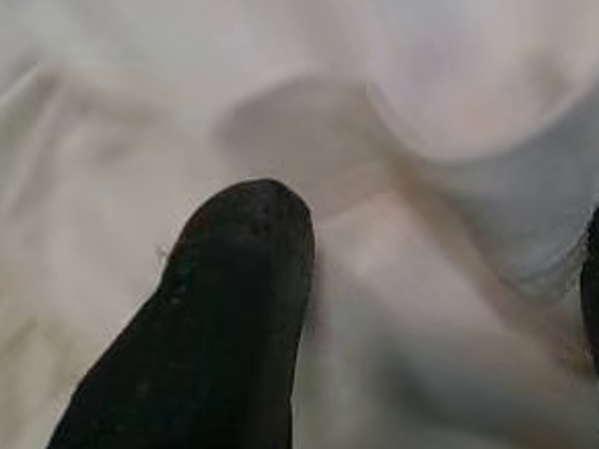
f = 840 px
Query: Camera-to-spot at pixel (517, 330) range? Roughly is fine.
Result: 10 cm
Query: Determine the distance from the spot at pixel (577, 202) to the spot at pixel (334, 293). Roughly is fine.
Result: 3 cm
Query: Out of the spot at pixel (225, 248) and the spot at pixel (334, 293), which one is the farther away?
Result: the spot at pixel (334, 293)
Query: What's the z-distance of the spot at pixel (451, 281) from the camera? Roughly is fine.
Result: 10 cm
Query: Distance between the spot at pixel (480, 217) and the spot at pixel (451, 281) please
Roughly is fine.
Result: 1 cm
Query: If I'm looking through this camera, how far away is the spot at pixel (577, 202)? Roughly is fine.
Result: 9 cm
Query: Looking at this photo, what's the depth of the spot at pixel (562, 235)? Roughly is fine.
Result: 9 cm
